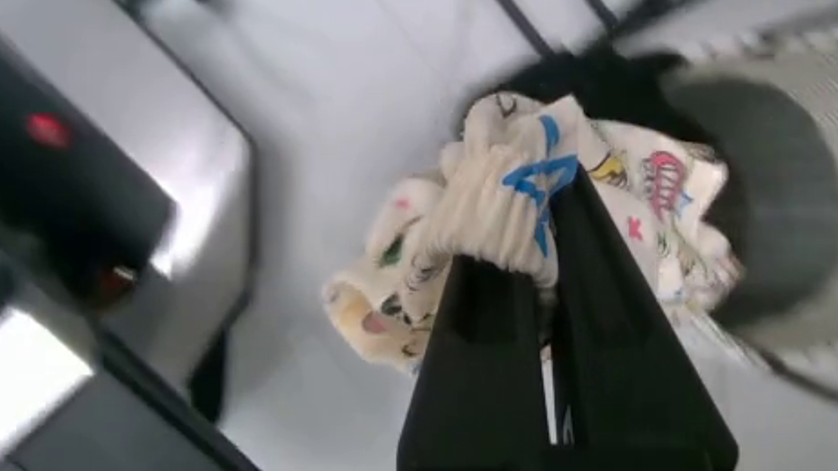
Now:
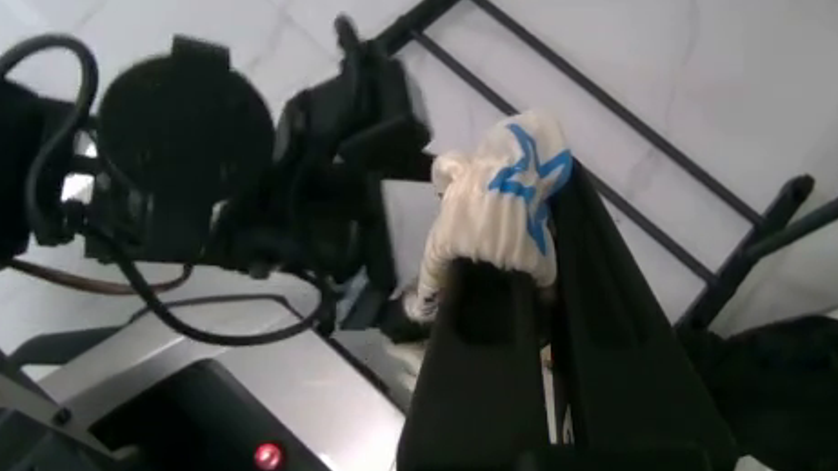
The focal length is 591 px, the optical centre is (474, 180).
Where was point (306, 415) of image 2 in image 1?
[99, 95]
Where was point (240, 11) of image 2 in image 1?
out of view
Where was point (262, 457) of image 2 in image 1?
[38, 128]
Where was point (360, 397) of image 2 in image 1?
[170, 86]
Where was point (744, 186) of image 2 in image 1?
out of view
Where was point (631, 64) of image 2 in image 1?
out of view
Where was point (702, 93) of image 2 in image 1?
out of view
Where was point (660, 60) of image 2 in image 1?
out of view
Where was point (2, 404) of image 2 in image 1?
out of view
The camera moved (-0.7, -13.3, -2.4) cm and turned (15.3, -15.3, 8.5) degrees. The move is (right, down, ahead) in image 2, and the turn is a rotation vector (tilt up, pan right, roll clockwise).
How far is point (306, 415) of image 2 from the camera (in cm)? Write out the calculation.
Match in image 1: (99, 95)
Lens distortion: small
With the camera's turn undone = (99, 95) rotated by (-15.3, 15.3, -8.5) degrees = (294, 294)
Shift in y = 294 - 415 = -121 px
Pixels from centre = 294 - 180 = 114 px
Depth = (focal length * move down - pixels from centre * move ahead) / shift = (591 * (-13.3) - 114 * (-2.4)) / (-121) = (-7860.3 - (-273.6)) / (-121) = -7586.7 / (-121) = 62.7 cm
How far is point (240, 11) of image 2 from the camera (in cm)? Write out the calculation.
Match in image 1: out of view, so can't triangulate
Estimated depth: about 109.4 cm
